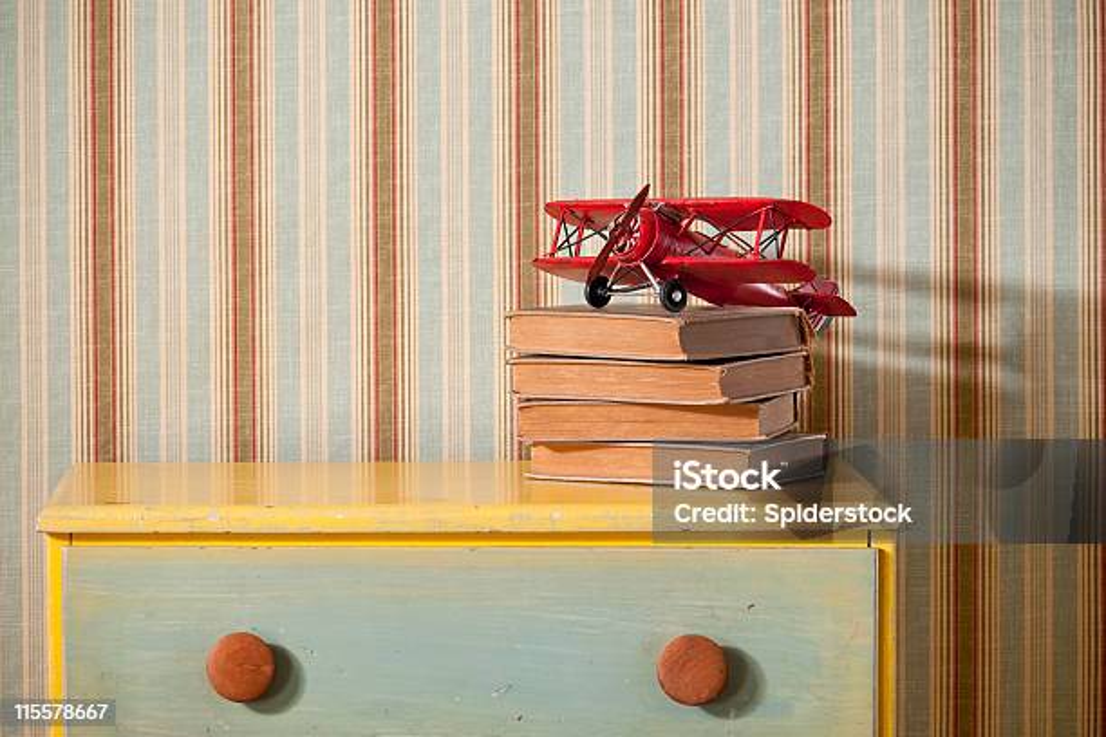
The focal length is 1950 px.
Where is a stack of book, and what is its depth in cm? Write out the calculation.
Pixel: (660, 389)
Opposite edges: (512, 385), (805, 389)
Apparent size = sqrt((805 - 512)**2 + (389 - 385)**2) = 293 px
Actual size ~ 22.5 cm
Distance = focal length * actual size / apparent size = 1950 * 22.5 / 293 = 149.7 cm
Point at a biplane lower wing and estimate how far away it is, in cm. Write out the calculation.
Pixel: (689, 271)
Opposite edges: (534, 264), (812, 271)
Apparent size = sqrt((812 - 534)**2 + (271 - 264)**2) = 278 px
Actual size ~ 21.6 cm
Distance = focal length * actual size / apparent size = 1950 * 21.6 / 278 = 151.5 cm
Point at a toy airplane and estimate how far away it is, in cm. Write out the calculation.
Pixel: (693, 253)
Opposite edges: (555, 235), (834, 282)
Apparent size = sqrt((834 - 555)**2 + (282 - 235)**2) = 283 px
Actual size ~ 22.3 cm
Distance = focal length * actual size / apparent size = 1950 * 22.3 / 283 = 153.7 cm
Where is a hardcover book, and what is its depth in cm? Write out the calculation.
Pixel: (658, 331)
Opposite edges: (510, 331), (806, 331)
Apparent size = 806 - 510 = 296 px
Actual size ~ 22.7 cm
Distance = focal length * actual size / apparent size = 1950 * 22.7 / 296 = 149.5 cm
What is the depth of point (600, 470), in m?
1.517
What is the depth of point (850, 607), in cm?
143.1
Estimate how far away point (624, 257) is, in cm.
150.4
